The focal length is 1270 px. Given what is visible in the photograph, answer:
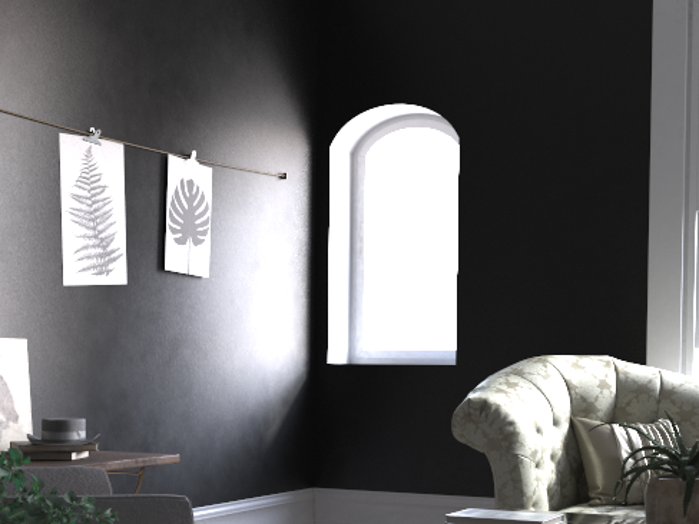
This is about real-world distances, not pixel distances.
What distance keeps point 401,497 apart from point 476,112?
7.44 ft

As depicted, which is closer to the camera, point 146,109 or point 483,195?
point 146,109

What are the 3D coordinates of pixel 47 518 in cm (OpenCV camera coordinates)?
(-46, 39, 190)

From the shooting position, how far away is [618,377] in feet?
20.2

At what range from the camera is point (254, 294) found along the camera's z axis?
708cm

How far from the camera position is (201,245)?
657 cm

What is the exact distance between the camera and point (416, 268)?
7829mm

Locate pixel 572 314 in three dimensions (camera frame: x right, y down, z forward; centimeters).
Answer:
(123, 29, 703)

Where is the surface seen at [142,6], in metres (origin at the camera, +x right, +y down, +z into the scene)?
(-0.98, -1.20, 6.22)

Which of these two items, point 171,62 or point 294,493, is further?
point 294,493

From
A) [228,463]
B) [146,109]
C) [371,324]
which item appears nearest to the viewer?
[146,109]

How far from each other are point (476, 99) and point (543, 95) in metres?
0.40

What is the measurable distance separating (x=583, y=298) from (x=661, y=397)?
105 centimetres

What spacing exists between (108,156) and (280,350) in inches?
72.8

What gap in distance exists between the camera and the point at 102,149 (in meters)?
5.88

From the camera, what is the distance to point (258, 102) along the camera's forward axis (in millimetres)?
7188

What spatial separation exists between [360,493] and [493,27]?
280 cm

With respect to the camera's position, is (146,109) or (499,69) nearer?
(146,109)

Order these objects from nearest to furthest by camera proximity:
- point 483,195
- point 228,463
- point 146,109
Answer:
point 146,109
point 228,463
point 483,195

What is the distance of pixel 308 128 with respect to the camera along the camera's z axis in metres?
7.72

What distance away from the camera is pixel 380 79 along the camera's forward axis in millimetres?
7658

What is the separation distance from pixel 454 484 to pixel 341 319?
1284mm

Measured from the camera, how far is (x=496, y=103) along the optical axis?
24.0 feet
